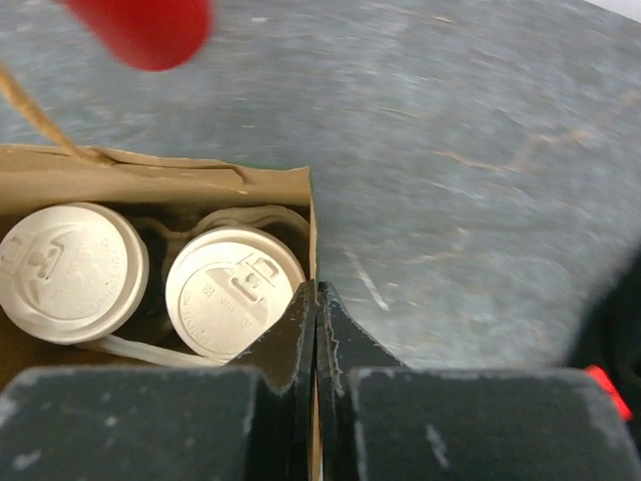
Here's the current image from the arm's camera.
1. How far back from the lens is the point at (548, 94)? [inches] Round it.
16 inches
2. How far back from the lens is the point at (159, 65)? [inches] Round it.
15 inches
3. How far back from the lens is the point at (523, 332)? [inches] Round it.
16 inches
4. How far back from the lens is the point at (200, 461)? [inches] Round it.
1 inch
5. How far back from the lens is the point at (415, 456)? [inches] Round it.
1 inch
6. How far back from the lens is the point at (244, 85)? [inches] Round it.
15 inches
